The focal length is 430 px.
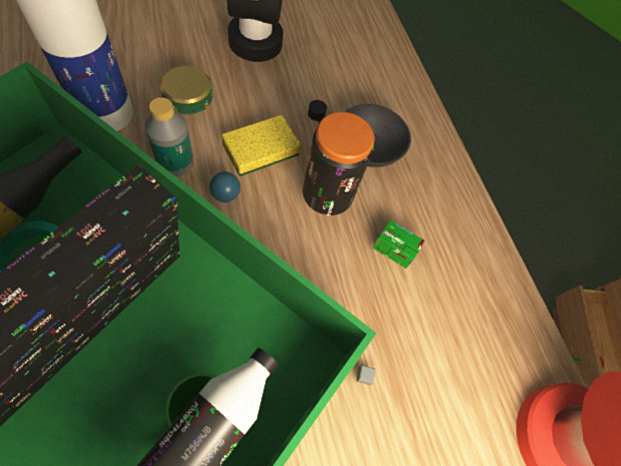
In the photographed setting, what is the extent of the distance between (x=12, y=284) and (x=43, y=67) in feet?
1.784

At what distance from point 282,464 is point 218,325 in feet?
0.718

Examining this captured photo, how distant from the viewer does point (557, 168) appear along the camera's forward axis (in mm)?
1981

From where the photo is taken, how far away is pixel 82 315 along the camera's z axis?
465 millimetres

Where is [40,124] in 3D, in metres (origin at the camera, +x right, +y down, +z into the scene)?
(-0.420, -0.169, 0.679)

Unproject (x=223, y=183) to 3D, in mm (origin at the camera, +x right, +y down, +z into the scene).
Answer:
(-128, -74, 645)

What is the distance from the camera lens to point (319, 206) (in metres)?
0.671

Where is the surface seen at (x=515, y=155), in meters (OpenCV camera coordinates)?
(0.941, -0.356, 1.985)

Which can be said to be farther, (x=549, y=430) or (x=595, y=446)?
(x=549, y=430)

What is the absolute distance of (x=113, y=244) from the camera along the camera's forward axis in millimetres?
414

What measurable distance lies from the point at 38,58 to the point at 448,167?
2.450 feet

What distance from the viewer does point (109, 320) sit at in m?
0.567

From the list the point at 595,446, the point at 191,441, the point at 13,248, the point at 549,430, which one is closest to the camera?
the point at 191,441

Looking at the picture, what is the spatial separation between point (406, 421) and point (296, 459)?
15.0 centimetres

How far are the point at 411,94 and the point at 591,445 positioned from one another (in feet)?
2.071

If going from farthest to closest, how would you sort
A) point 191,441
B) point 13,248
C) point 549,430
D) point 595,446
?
point 13,248 → point 549,430 → point 595,446 → point 191,441

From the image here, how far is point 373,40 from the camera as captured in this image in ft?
2.939

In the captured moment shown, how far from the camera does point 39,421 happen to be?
51.7 cm

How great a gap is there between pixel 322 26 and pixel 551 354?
2.412ft

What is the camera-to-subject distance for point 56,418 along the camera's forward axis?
52.1cm

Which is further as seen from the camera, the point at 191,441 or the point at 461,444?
the point at 461,444

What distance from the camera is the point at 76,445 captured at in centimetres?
51.1

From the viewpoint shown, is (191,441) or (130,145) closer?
(191,441)
